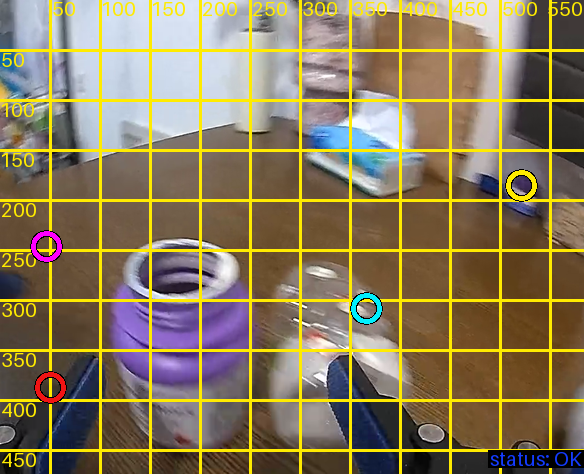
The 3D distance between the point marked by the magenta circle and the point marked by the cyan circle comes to 11.4 in.
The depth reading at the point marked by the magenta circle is 11.6 in.
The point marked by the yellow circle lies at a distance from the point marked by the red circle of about 26.2 in.
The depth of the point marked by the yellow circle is 21.1 in.
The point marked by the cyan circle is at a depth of 7.4 in.
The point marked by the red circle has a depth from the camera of 6.9 in.
